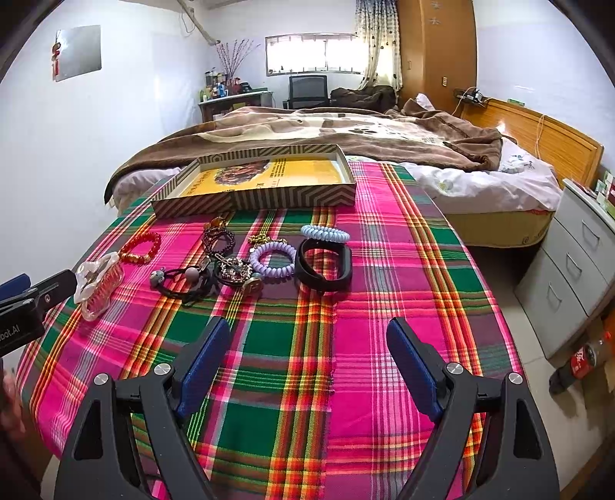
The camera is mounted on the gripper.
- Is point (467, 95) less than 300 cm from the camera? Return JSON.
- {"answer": true}
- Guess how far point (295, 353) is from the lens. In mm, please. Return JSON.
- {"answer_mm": 169}
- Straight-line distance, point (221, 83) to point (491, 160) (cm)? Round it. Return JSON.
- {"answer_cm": 279}
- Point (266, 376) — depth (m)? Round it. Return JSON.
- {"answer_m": 0.15}
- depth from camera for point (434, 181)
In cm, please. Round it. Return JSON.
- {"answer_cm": 60}
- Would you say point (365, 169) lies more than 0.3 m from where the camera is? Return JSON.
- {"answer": true}
